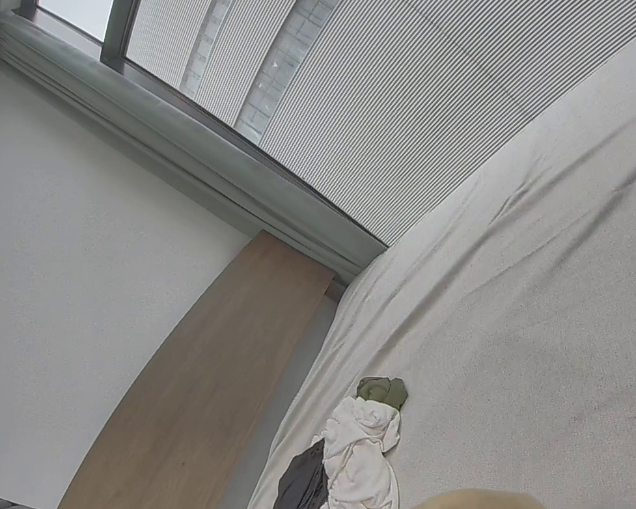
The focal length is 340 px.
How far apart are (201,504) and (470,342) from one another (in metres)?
0.880

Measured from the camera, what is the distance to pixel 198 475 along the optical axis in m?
0.845

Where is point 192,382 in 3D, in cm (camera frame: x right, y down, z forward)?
(-41.7, 38.5, 103.2)

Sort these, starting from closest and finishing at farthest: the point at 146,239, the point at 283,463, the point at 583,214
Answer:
the point at 583,214
the point at 283,463
the point at 146,239

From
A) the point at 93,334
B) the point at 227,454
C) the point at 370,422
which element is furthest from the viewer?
the point at 93,334

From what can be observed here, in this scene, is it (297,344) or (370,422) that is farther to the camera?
(297,344)

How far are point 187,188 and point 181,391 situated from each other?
0.940 metres

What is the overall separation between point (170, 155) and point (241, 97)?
376mm

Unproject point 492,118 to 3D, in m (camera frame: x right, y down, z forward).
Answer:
(0.559, -0.490, 1.046)

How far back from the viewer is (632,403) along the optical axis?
0.547 ft

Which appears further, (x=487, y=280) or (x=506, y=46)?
(x=506, y=46)

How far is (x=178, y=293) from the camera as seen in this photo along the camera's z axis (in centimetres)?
129.4

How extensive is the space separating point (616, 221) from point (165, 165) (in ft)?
5.390

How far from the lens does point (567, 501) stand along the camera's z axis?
0.161 metres

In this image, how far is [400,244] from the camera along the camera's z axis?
4.046ft

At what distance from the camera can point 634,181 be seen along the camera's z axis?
31.9cm

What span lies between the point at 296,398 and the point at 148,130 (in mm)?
1256

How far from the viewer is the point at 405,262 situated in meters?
1.009

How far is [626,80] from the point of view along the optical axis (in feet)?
1.658

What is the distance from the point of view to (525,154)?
73.2 cm

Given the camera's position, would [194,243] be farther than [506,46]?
Yes

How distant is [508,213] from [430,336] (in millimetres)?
289

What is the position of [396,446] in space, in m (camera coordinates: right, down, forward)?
(0.106, 0.277, 0.429)
